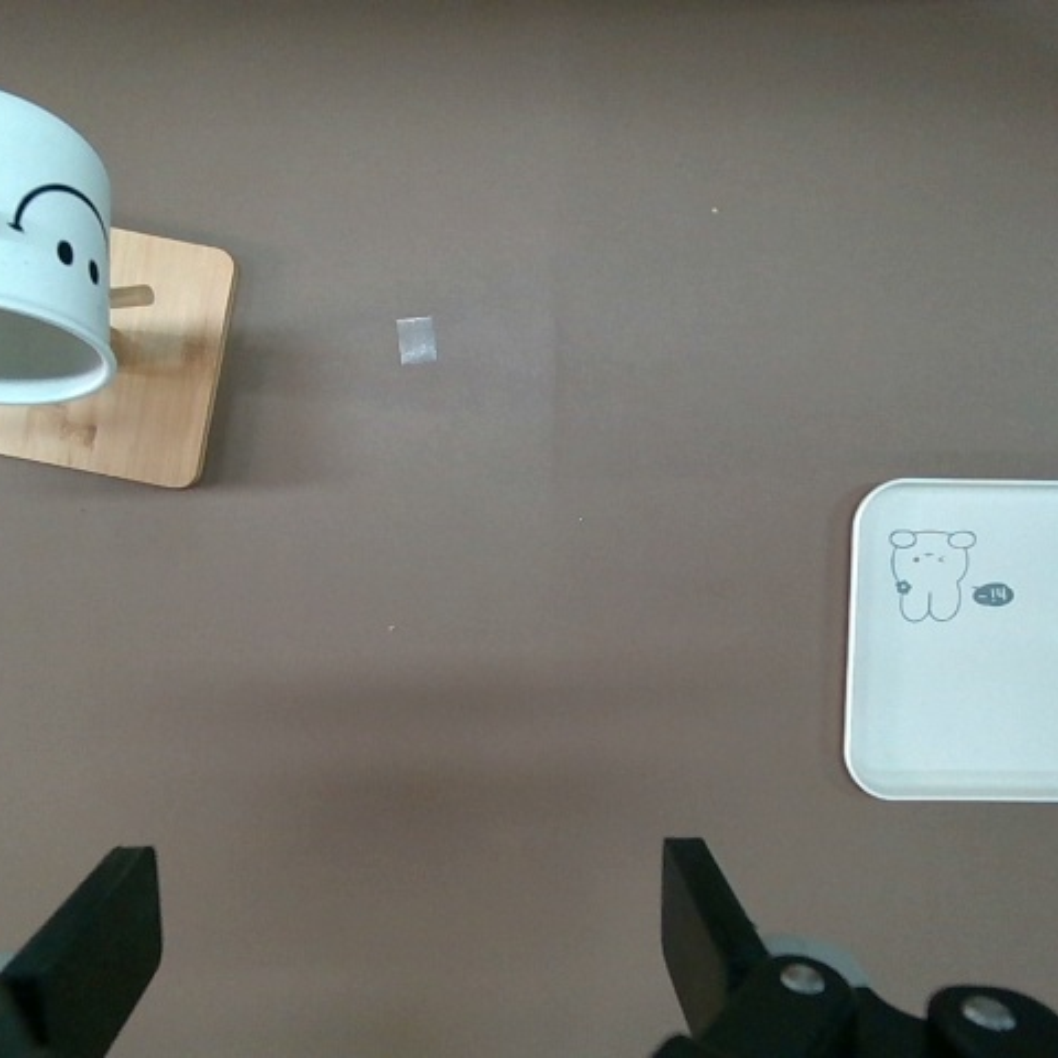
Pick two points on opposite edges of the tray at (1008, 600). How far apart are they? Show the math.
True size ~ 21.9 cm
Edge pixels: (1005, 800), (1008, 480)
Size in the image = sqrt((1008 - 1005)**2 + (800 - 480)**2) = 320 px
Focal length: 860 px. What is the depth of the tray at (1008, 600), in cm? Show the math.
Depth = focal length * true size / size in the image = 860 * 21.9 / 320 = 58.9 cm
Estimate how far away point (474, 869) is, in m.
0.587
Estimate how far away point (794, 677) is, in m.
0.582
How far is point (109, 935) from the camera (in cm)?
13.0
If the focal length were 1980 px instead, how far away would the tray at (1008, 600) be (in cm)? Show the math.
Depth = focal length * true size / size in the image = 1980 * 21.9 / 320 = 135.5 cm
